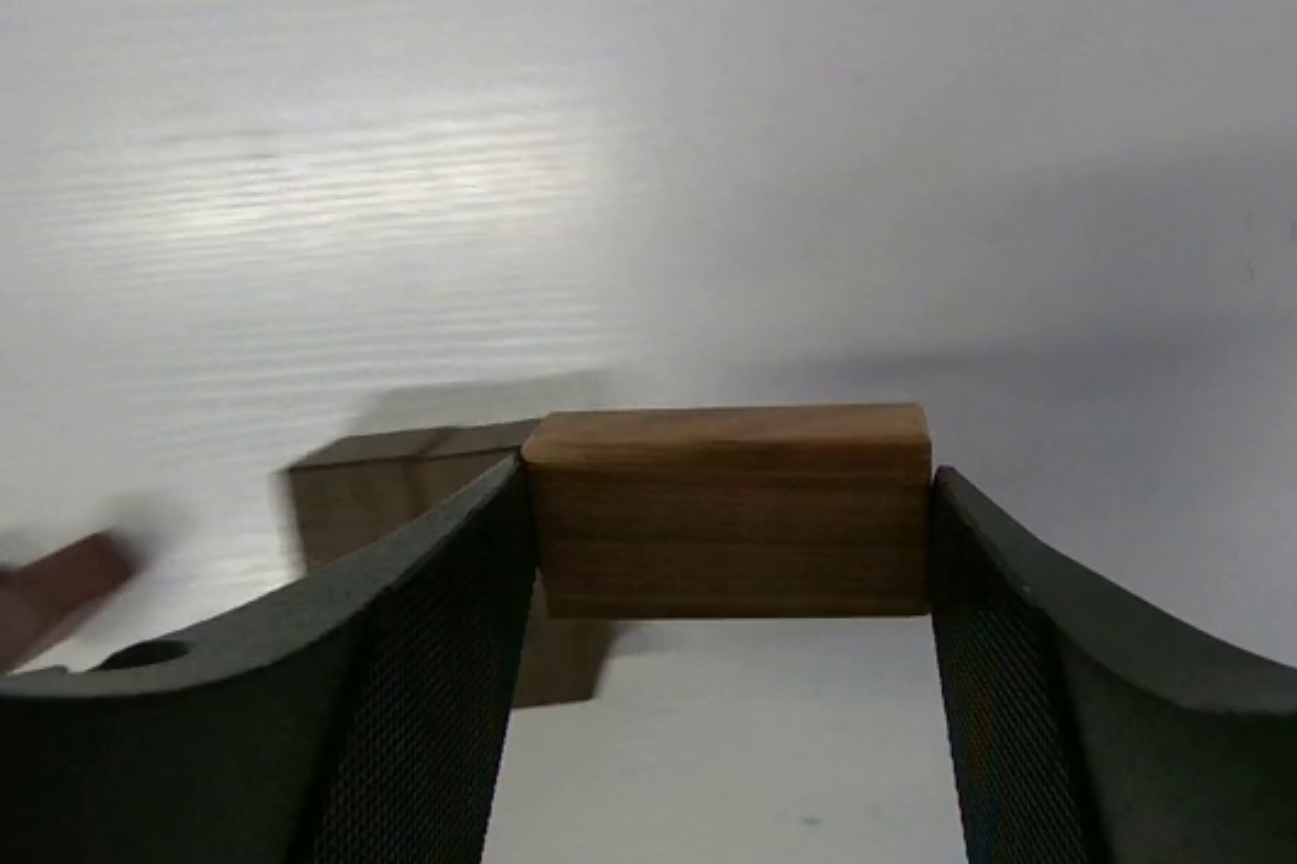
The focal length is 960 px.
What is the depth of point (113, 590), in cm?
22.4
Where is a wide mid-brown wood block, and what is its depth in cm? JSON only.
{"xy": [743, 509], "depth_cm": 14.0}
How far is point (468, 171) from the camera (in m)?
0.218
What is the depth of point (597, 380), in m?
0.225
